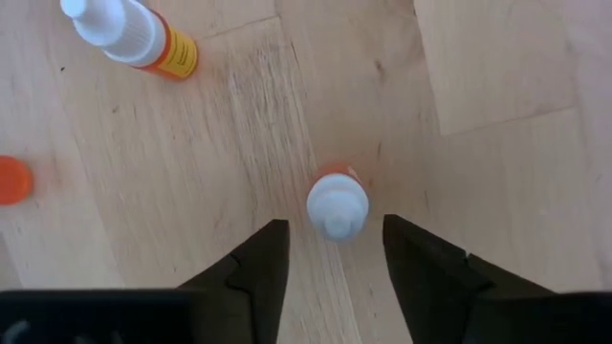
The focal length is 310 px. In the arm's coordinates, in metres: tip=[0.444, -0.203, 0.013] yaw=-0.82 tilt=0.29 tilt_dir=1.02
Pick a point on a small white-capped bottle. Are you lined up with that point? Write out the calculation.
Small white-capped bottle: at (337, 204)
Spot straight below the gripper: (337, 226)
Error right in the picture ~ 0.000 m
Error up in the picture ~ 0.013 m
Picture right, in the arm's axes = (cos(yaw), sin(yaw)) = (cos(-0.82), sin(-0.82)) = (0.682, -0.731)
Picture up, in the arm's axes = (-sin(yaw), cos(yaw)) = (0.731, 0.682)
Move = error right * picture right + error up * picture up = 0.000 * (0.682, -0.731) + 0.013 * (0.731, 0.682) = (0.010, 0.009) m
Target = tip + move = (0.444, -0.203) + (0.010, 0.009) = (0.454, -0.194) m
Length of the move = sqrt(0.010**2 + 0.009**2) = 0.013 m
Lined up (within 0.02 m)? 0.013 < 0.02, so yes
